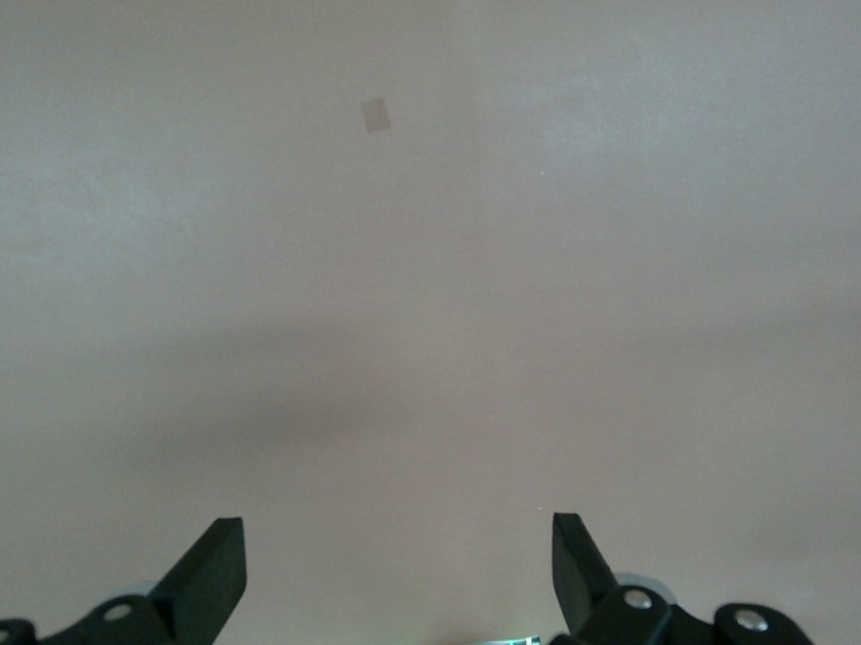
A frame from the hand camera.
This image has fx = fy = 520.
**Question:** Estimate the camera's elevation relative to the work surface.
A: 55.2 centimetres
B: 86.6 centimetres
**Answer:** A

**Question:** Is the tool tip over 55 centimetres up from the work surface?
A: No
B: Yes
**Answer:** A

